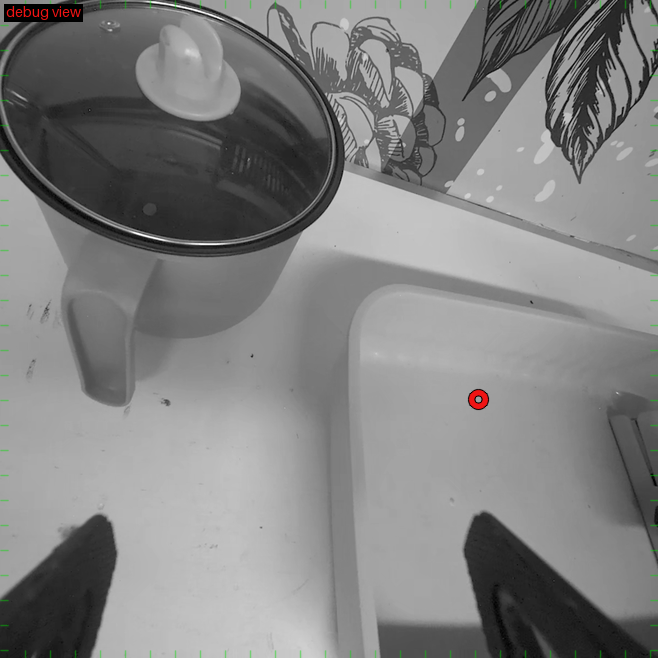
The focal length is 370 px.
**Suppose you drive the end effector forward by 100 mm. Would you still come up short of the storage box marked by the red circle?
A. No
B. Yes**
B

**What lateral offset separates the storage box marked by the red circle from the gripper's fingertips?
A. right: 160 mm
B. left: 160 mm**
A

